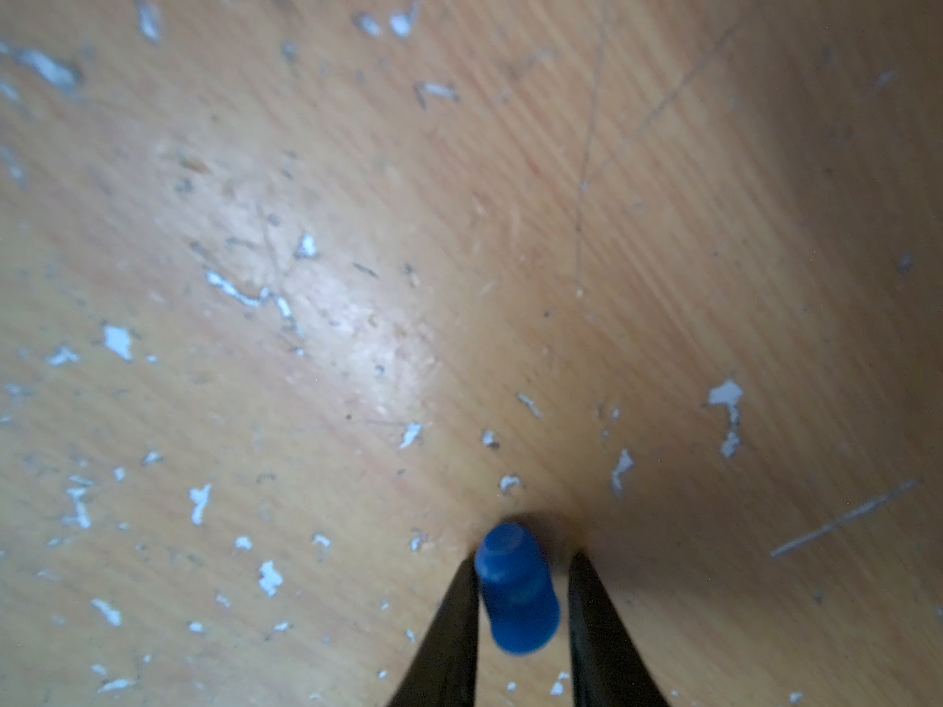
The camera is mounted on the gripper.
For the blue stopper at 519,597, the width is 15 millimeters.
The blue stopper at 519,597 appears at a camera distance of 81 millimeters.
